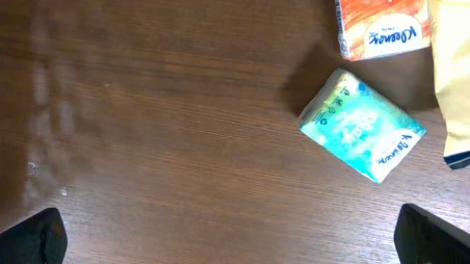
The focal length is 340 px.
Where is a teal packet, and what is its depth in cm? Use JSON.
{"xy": [353, 122], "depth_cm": 23.5}
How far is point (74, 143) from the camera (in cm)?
28.7
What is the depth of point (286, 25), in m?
0.251
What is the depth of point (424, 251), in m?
0.082
